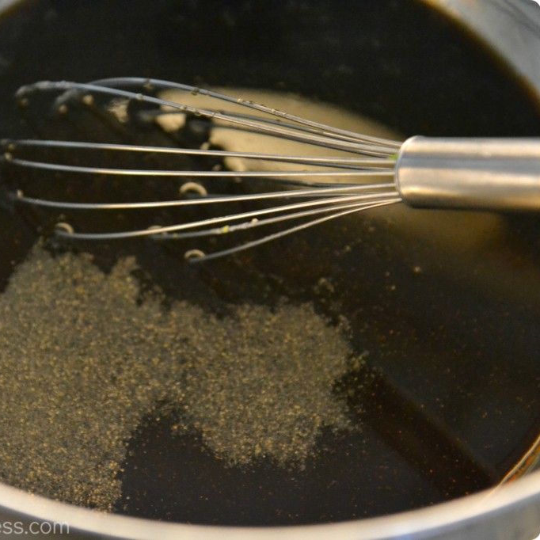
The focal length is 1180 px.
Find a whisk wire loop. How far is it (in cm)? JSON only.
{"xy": [308, 184], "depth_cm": 32.9}
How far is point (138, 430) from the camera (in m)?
0.302
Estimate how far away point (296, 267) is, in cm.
32.4
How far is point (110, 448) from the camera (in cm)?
30.0
